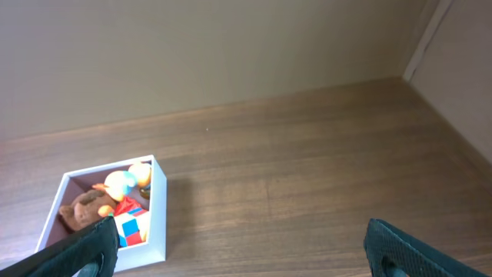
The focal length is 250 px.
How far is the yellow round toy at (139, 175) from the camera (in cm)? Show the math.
True size ≈ 5.0 cm
Edge pixels: (139, 162), (139, 187)
Apparent size = 187 − 162 = 25 px
Depth = focal length × true size ÷ apparent size = 250 × 5.0 ÷ 25 = 50.0 cm
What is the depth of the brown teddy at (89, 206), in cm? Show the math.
True size ≈ 9.5 cm
Edge pixels: (65, 221), (108, 196)
Apparent size = √((108 − 65)² + (221 − 196)²) = 50 px
Depth = focal length × true size ÷ apparent size = 250 × 9.5 ÷ 50 = 47.5 cm
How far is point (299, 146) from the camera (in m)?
0.623
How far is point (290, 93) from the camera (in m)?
0.773
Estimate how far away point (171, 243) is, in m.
0.486
